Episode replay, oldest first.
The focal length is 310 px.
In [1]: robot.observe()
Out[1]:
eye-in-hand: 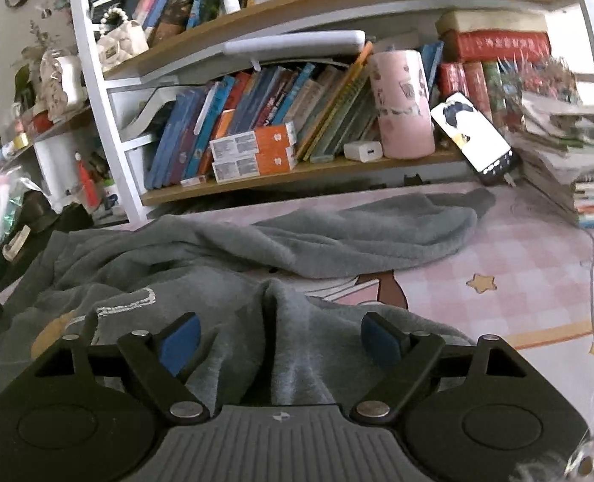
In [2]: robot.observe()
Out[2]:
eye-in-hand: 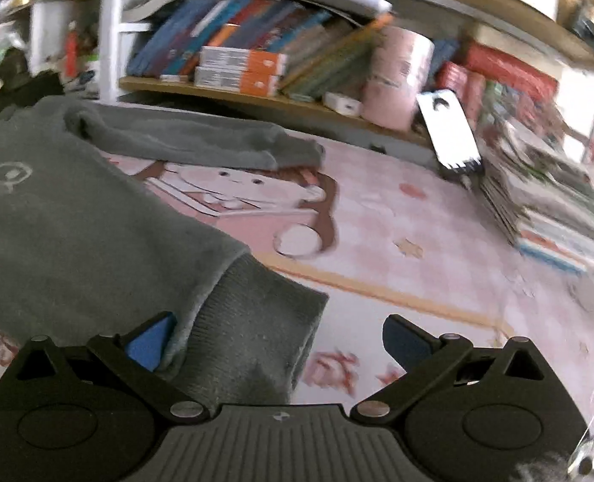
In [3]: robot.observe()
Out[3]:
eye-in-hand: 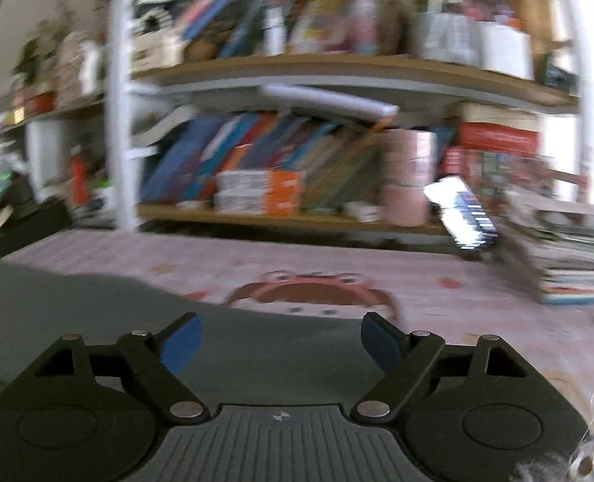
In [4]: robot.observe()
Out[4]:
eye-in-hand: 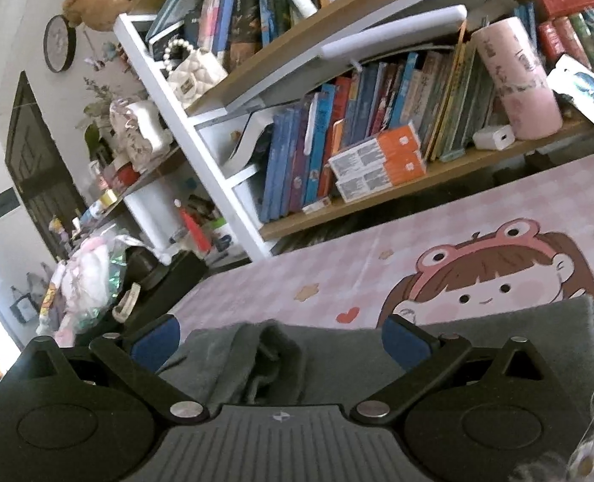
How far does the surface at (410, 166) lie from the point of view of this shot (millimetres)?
Approximately 446 mm.
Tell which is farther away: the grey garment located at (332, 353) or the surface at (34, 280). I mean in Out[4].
The surface at (34, 280).
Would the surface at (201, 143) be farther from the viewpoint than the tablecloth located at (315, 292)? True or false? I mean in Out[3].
True.
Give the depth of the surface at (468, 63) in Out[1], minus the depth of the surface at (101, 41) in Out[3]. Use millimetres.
-77 mm.
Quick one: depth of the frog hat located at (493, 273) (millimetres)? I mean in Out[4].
Approximately 239 mm.
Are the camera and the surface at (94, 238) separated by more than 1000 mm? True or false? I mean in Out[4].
False.
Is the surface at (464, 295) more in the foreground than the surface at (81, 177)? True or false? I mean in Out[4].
True.
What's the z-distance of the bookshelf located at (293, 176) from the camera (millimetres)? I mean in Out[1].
Approximately 520 mm.
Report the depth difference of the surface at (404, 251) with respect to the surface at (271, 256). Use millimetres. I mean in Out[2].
Approximately 36 mm.
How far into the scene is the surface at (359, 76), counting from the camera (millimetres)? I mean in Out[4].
Approximately 462 mm.
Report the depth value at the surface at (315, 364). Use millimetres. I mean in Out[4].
Approximately 234 mm.
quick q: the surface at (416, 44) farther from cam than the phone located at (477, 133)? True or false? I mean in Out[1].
True.
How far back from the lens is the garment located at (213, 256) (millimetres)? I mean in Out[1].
Approximately 296 mm.
